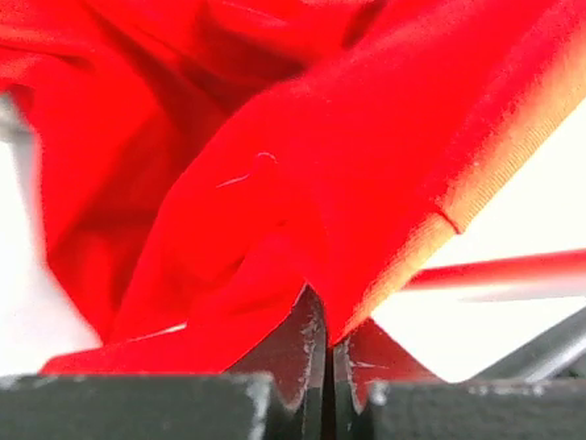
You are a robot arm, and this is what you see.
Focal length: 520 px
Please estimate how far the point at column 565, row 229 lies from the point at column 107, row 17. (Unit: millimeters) 567 millimetres
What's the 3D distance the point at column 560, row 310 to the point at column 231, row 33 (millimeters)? 501 millimetres
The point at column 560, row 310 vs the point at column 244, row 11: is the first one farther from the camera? Yep
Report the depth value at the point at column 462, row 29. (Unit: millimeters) 135 millimetres
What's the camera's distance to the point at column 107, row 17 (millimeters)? 284 millimetres
